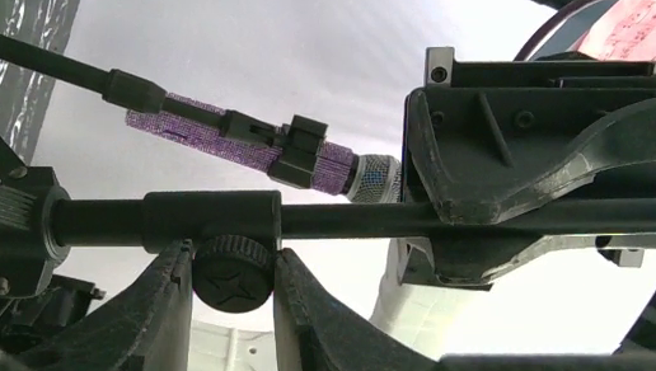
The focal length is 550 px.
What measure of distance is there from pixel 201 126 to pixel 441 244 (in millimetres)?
288

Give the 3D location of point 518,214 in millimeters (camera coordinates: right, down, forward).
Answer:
(49, 8, 155)

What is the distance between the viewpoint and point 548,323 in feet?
2.998

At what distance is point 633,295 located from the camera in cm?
92.9

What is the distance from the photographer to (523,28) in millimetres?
848

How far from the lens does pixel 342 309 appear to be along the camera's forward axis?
99mm

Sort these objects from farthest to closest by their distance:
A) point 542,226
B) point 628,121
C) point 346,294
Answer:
point 346,294
point 628,121
point 542,226

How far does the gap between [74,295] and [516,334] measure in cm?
68.9

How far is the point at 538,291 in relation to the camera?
2.942 ft

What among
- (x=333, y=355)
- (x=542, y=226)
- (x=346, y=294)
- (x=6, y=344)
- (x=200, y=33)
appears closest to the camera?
(x=333, y=355)

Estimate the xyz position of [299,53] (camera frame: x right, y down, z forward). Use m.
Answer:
(-0.043, -0.185, 0.777)

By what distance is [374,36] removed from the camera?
798 millimetres

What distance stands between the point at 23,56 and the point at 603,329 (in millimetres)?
918

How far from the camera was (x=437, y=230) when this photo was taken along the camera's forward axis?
158mm

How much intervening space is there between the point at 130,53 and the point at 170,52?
0.056 meters

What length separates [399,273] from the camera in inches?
14.60

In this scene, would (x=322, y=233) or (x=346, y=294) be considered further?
(x=346, y=294)

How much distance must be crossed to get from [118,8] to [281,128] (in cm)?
42.9

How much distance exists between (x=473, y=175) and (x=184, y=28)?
0.653 meters

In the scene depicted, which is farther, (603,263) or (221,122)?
(603,263)

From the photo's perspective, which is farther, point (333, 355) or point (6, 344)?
point (6, 344)

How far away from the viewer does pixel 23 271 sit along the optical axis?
0.497ft

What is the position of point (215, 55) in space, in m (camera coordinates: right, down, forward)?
(-0.157, -0.181, 0.749)
